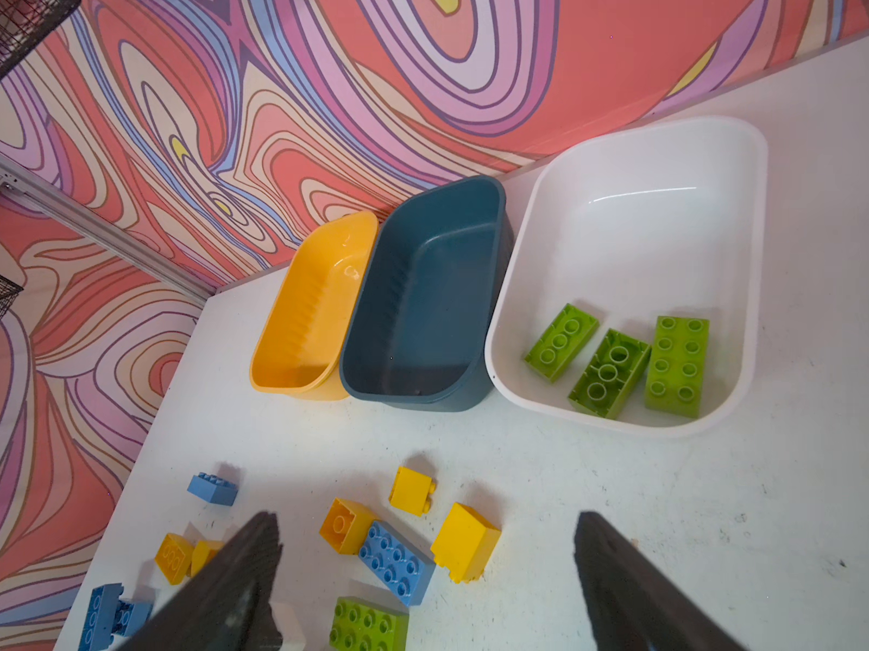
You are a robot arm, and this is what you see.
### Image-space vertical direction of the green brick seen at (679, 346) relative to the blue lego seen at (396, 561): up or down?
up

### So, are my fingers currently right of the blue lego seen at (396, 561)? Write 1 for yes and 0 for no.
1

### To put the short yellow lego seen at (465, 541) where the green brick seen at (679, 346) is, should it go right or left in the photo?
right

